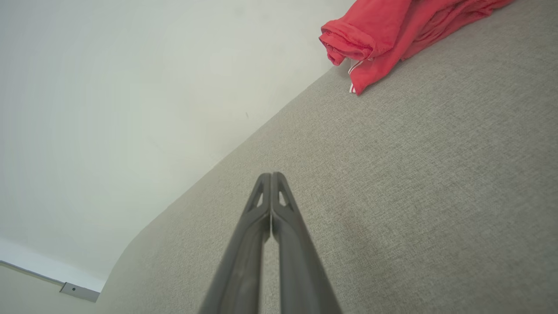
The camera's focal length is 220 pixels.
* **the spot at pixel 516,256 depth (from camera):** 0.10 m.
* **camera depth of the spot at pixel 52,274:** 0.96 m.
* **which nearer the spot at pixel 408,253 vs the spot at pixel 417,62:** The spot at pixel 408,253.
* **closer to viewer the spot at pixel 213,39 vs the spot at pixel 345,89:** The spot at pixel 345,89.
